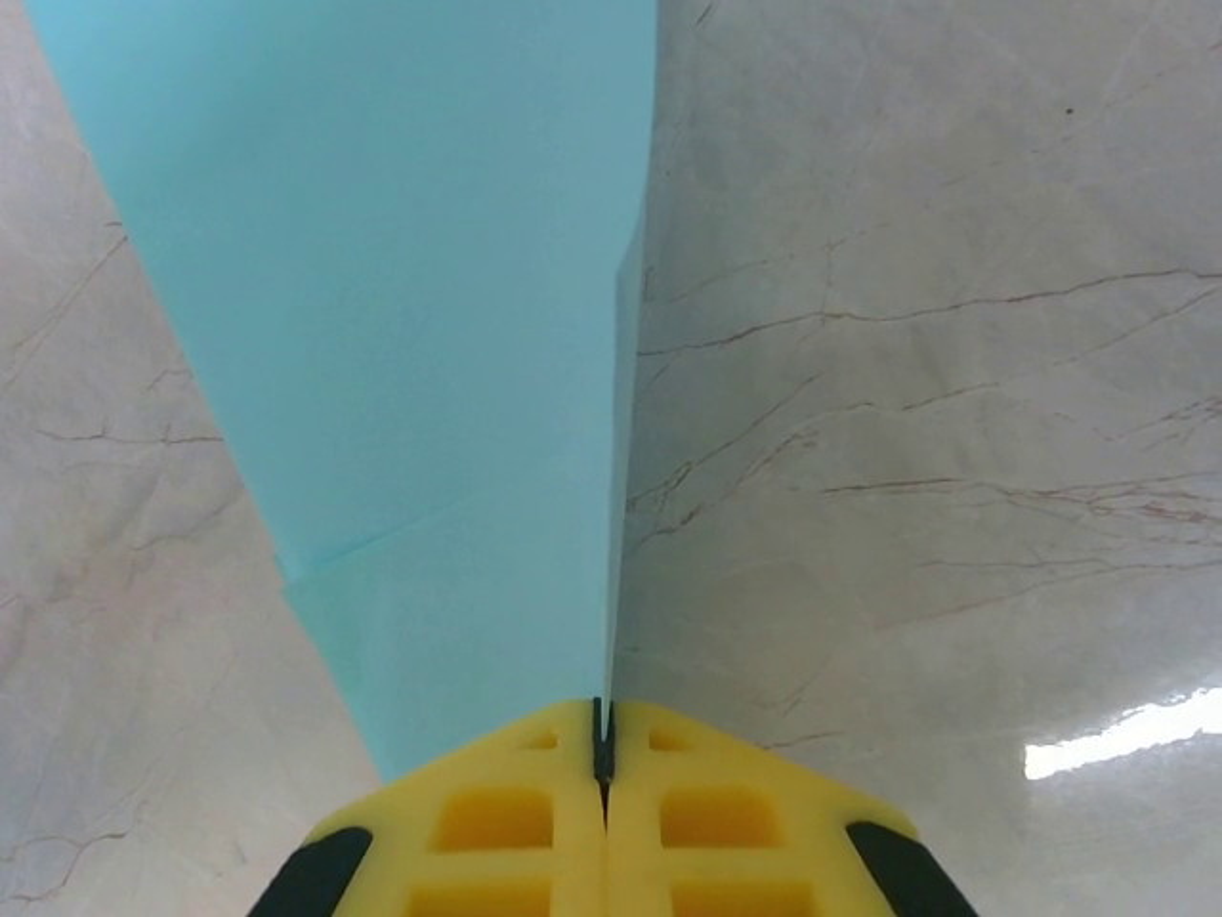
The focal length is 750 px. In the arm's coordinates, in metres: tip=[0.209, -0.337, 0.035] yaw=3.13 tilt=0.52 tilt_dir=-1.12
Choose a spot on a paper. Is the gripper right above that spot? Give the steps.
Paper: at (379, 199)
Where the gripper would land: (638, 696)
Gap right in the image ~ -0.040 m
Gap up in the image ~ 0.077 m
Image right, in the arm's axes = (cos(yaw), sin(yaw)) = (cos(3.13), sin(3.13)) = (-1.000, 0.012)
Image up, in the arm's axes = (-sin(yaw), cos(yaw)) = (-0.012, -1.000)
Move = gap right * image right + gap up * image up = -0.040 * (-1.000, 0.012) + 0.077 * (-0.012, -1.000) = (0.039, -0.077) m
New position = tip + move = (0.209, -0.337) + (0.039, -0.077) = (0.248, -0.414) m
Length of the move = sqrt(0.039**2 + (-0.077)**2) = 0.086 m
Lined up (within 0.02 m)? 0.086 >= 0.02, so no
